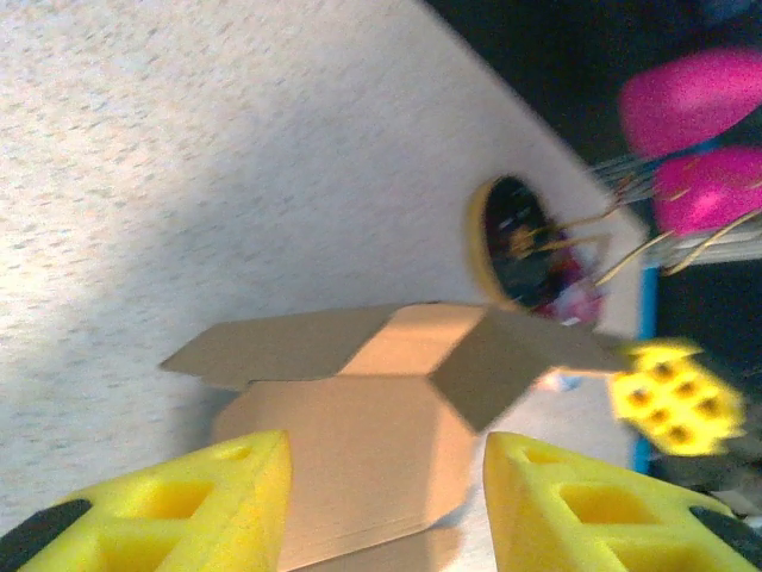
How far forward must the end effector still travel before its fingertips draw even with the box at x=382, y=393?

Roughly 23.9 cm.

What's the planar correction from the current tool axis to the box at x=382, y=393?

You'd move 0.4 cm left and 18.6 cm down.

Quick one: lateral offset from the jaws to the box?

Should be 0.4 cm left.

